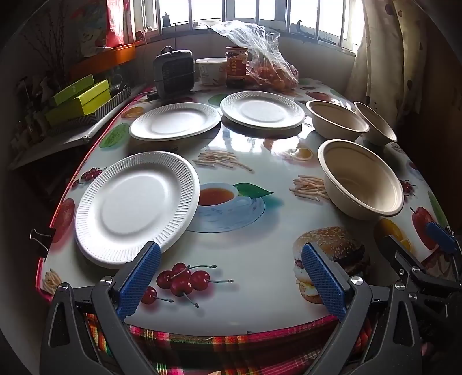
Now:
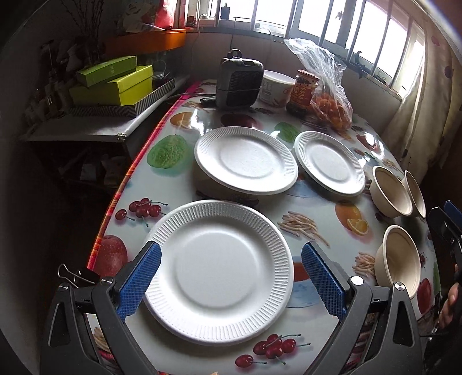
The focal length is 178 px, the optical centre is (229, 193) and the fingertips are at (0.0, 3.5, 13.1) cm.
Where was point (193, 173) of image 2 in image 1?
[129, 143]
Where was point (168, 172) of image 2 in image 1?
[112, 147]
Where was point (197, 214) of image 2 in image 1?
[123, 167]
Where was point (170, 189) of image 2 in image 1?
[110, 157]
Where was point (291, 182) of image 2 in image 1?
[208, 126]
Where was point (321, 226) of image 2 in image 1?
[245, 157]
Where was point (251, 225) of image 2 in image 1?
[164, 163]
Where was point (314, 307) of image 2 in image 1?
[232, 233]
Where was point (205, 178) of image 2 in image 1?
[137, 144]
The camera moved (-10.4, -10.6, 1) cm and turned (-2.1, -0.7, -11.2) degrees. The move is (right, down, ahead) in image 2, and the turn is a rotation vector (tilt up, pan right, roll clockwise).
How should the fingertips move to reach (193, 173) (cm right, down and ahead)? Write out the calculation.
Same point in image 1: (129, 143)
Lens distortion: too large to triangulate
Estimated depth ≈ 27.2 cm
Right of the camera = (x − centre x) × depth / focal length = (193 − 229) × 27.2 / 178 = -5.5 cm
Down from the camera = (y − centre y) × depth / focal length = (173 − 193) × 27.2 / 178 = -3.1 cm
From the fingertips = (right, down, depth) − fingertips = (-5.5, -3.1, 27.2) − (0.0, 3.5, 13.1) = (-5.5, -6.6, 14.1) cm
Would the fingertips close on that exact spot? no
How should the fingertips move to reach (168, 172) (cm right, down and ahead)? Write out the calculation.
Same point in image 1: (112, 147)
Lens distortion: too large to triangulate
Estimated depth ≈ 26.7 cm
Right of the camera ≈ -9.6 cm
Down from the camera ≈ -3.3 cm
From the fingertips = (right, down, depth) − fingertips = (-9.6, -3.3, 26.7) − (0.0, 3.5, 13.1) = (-9.6, -6.8, 13.6) cm
Would the fingertips close on that exact spot? no
